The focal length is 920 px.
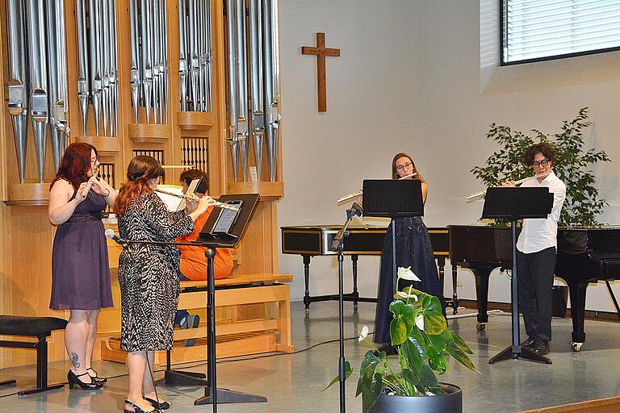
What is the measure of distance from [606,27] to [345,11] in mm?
3080

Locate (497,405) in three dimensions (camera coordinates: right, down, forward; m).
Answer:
(1.05, 1.12, 5.16)

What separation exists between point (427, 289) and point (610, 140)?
3421 mm

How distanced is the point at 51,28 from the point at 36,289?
1.90m

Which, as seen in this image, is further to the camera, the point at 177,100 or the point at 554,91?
the point at 554,91

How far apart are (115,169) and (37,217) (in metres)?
0.69

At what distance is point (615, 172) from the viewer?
356 inches

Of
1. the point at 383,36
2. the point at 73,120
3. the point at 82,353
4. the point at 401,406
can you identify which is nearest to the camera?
the point at 401,406

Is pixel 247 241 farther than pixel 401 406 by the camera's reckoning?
Yes

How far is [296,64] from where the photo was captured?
10.5 metres

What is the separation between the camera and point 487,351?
694 centimetres

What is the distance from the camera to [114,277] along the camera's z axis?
23.3ft

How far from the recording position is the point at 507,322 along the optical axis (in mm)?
8594

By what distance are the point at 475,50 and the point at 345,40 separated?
1.55 metres

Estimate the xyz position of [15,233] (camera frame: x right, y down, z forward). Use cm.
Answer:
(-214, 20, 668)

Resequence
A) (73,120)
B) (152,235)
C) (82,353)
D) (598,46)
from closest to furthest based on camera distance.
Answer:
(152,235)
(82,353)
(73,120)
(598,46)

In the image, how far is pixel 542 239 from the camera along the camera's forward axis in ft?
21.5

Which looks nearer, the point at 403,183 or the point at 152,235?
the point at 152,235

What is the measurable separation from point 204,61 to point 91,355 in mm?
2517

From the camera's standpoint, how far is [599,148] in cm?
918

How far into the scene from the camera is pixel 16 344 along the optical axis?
5.79 m

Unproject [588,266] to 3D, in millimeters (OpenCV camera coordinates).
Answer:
(2040, 440, 6711)

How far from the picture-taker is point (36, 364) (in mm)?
6227
